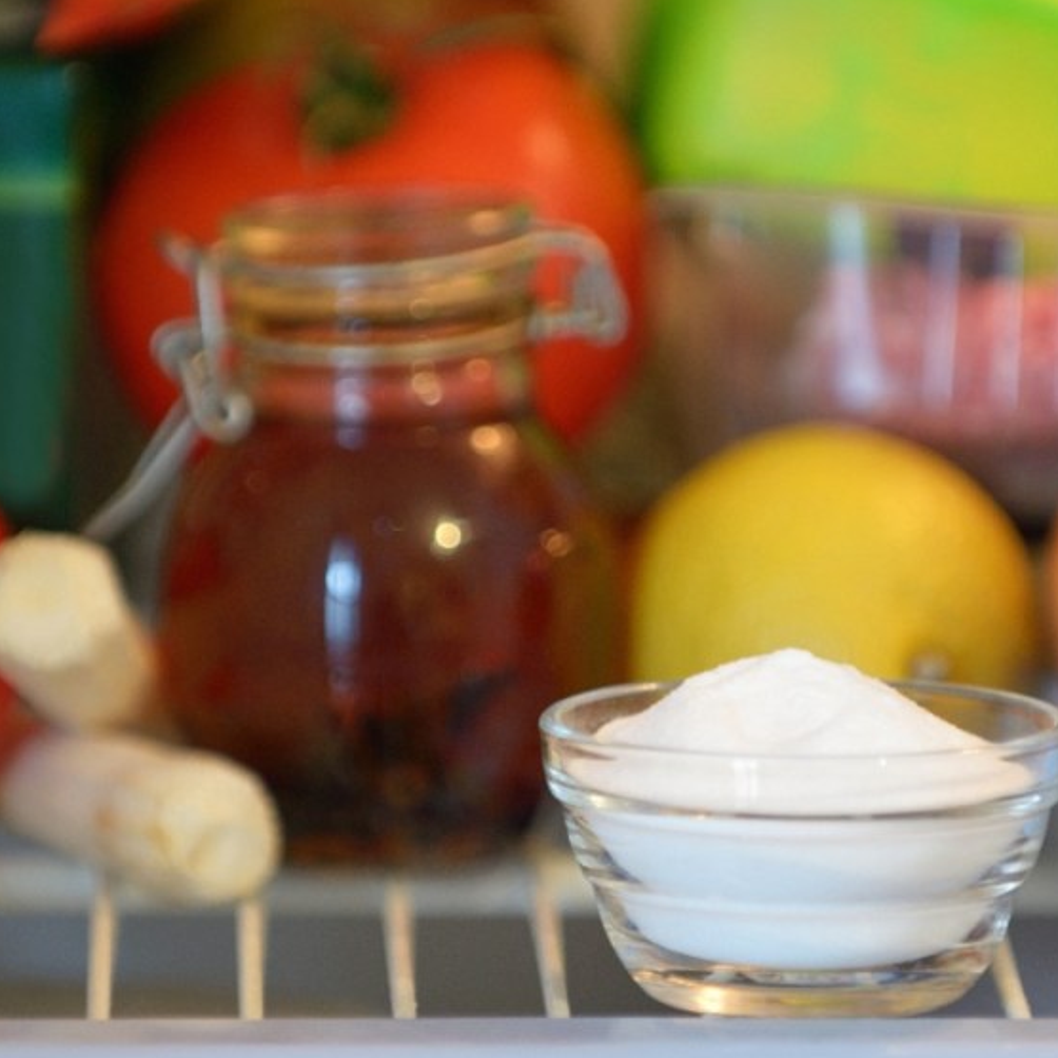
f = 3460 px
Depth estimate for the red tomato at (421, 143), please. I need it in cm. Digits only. 58.1
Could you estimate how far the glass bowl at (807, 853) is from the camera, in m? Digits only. 0.411
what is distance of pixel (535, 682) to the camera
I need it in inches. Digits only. 19.7
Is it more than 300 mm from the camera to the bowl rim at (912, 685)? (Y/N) Y.
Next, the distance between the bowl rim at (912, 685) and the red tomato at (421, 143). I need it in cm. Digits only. 16.9
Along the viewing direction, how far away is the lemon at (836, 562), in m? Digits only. 0.502
